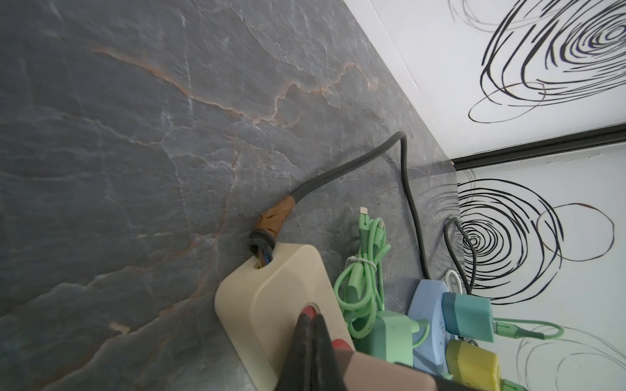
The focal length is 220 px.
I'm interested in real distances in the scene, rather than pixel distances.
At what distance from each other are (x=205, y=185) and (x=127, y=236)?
0.034 metres

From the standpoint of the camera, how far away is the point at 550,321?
497mm

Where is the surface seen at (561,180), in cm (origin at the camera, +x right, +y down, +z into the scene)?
(60.8, -4.1, 52.9)

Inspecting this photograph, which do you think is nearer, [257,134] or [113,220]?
[113,220]

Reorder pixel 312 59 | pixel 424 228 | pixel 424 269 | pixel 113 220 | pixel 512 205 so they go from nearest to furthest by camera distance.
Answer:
pixel 113 220
pixel 312 59
pixel 424 269
pixel 424 228
pixel 512 205

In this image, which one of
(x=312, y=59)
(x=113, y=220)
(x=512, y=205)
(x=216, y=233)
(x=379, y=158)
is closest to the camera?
(x=113, y=220)

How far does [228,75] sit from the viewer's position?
11.6 centimetres

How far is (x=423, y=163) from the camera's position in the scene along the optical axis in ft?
1.262

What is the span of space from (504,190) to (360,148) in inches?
24.04

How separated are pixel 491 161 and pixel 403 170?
0.495 meters

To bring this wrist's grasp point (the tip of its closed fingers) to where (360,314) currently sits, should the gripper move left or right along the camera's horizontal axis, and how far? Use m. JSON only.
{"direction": "right", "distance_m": 0.032}

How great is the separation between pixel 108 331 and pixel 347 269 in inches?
5.15

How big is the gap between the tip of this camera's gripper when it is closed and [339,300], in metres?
0.050

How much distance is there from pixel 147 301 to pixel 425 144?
0.453m

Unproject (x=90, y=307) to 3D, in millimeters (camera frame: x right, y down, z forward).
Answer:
(-71, 33, 70)

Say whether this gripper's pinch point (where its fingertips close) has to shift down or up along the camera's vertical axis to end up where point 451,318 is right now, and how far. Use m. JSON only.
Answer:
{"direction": "down", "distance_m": 0.081}

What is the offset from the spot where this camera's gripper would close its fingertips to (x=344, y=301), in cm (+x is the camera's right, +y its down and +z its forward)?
(2.3, 1.5, 5.1)

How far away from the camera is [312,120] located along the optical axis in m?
0.166

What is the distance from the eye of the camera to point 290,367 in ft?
0.212

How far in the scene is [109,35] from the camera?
3.20 inches

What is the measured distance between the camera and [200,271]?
0.096 meters

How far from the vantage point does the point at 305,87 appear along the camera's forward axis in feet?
0.537

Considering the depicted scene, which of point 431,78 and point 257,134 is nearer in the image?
point 257,134

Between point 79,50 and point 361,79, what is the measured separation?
0.726 feet

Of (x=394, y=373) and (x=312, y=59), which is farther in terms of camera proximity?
(x=312, y=59)

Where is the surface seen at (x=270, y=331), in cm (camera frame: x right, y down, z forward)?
(-1.5, 4.8, 8.4)

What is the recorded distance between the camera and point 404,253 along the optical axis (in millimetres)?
273
